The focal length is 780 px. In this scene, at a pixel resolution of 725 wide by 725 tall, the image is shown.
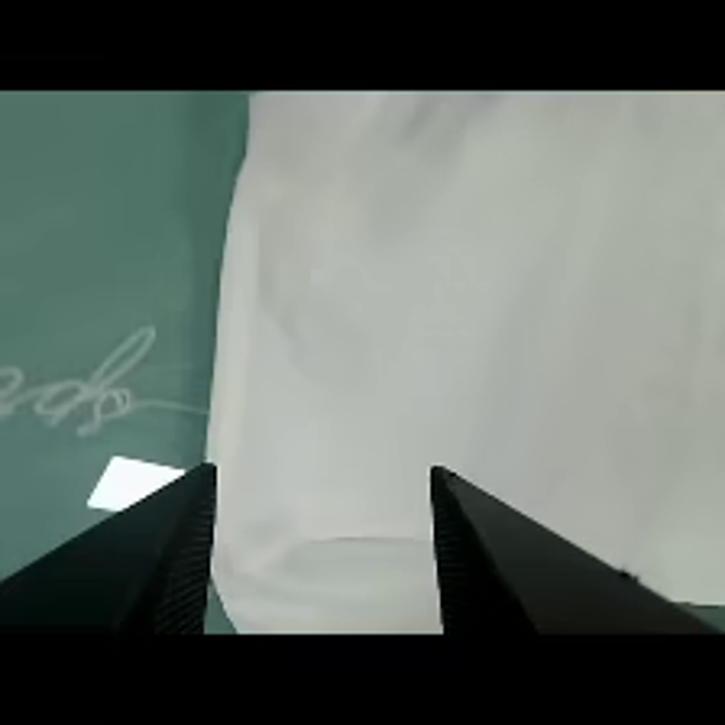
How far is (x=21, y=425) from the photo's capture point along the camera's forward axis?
0.799 feet

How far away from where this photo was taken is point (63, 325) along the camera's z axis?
234 millimetres

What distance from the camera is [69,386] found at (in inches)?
9.59

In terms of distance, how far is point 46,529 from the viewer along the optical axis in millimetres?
273

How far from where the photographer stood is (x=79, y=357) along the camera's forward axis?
240mm

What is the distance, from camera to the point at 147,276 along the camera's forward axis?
0.779 ft
